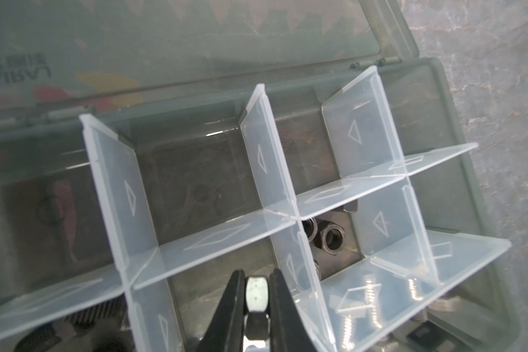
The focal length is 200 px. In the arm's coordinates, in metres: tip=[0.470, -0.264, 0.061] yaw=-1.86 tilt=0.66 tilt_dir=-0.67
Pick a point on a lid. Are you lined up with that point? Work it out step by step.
Lid: at (184, 45)
Spot straight below the gripper: (254, 283)
Error right in the image ≈ -0.040 m
Error up in the image ≈ 0.141 m
Image right, in the arm's axes = (cos(yaw), sin(yaw)) = (cos(-1.86), sin(-1.86)) = (-0.285, -0.958)
Image up, in the arm's axes = (-sin(yaw), cos(yaw)) = (0.958, -0.285)
Move = error right × image right + error up × image up = -0.040 × (-0.285, -0.958) + 0.141 × (0.958, -0.285) = (0.146, -0.002) m
Target = tip + move = (0.470, -0.264) + (0.146, -0.002) = (0.616, -0.266) m
Length of the move = √(0.146² + (-0.002)²) = 0.146 m
Lined up (within 0.02 m)? 0.146 ≥ 0.02, so no
